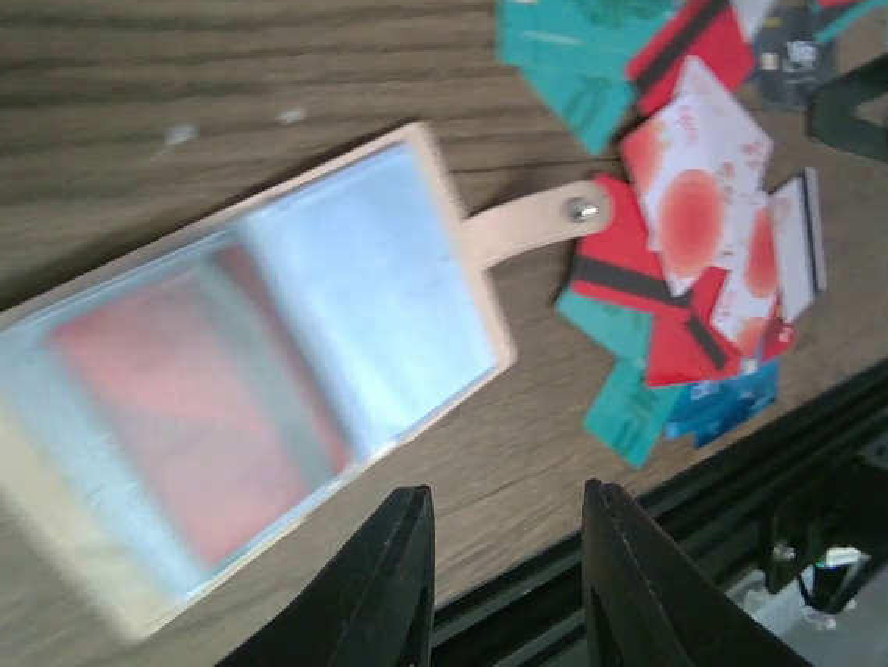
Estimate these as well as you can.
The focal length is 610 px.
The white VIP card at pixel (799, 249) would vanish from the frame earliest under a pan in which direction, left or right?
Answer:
left
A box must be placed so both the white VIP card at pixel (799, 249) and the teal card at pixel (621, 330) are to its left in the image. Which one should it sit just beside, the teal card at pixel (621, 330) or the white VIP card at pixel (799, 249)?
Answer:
the white VIP card
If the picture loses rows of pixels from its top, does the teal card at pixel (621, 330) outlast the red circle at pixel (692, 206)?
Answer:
yes
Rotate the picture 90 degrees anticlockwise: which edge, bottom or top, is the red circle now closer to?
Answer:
top
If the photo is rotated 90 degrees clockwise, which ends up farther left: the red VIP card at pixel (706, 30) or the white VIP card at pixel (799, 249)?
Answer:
the white VIP card
